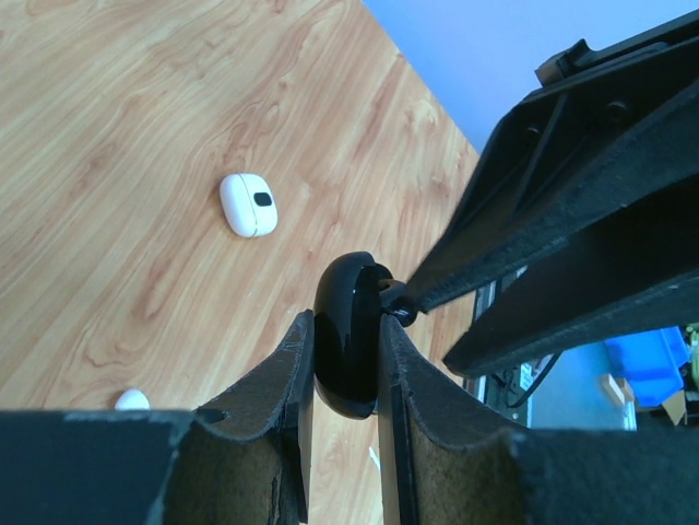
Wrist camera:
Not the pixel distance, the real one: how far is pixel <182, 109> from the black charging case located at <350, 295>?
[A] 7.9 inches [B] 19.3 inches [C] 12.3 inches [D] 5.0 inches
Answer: C
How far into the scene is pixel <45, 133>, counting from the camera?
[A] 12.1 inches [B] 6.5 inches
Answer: A
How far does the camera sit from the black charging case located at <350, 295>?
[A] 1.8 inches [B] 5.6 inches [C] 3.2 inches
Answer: B
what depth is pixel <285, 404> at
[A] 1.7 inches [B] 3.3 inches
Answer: B
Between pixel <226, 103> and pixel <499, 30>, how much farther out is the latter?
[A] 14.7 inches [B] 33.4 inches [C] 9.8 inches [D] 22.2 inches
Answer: C
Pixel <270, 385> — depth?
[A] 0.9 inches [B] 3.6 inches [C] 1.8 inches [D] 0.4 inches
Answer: B
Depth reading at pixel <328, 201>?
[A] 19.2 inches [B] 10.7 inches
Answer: A
